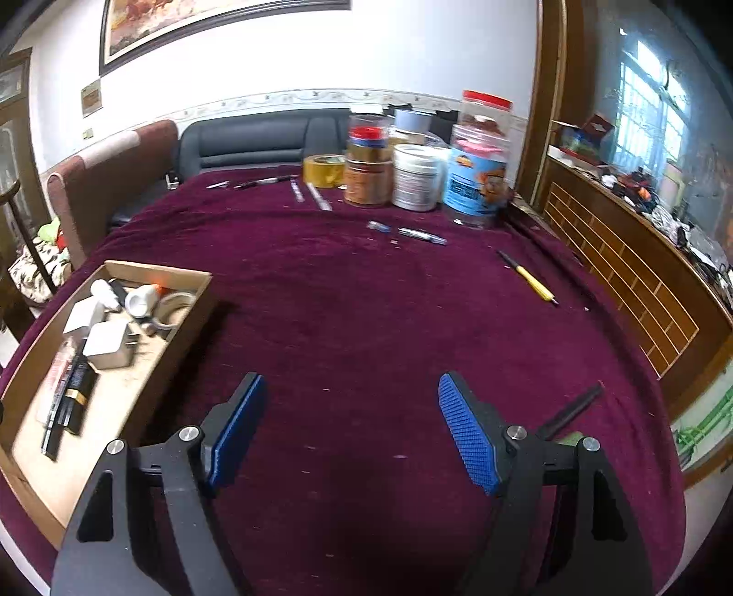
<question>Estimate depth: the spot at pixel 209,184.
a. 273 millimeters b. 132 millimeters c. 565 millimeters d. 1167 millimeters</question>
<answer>c</answer>
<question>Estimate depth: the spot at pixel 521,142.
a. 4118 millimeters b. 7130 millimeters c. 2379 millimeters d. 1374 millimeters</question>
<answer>d</answer>
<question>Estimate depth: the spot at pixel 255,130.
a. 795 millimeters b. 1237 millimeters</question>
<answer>b</answer>
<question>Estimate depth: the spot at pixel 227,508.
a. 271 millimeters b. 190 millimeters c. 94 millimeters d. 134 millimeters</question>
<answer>d</answer>
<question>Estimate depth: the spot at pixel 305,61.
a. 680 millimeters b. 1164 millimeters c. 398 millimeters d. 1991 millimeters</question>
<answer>b</answer>
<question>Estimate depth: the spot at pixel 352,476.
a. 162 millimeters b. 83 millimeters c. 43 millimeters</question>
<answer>a</answer>
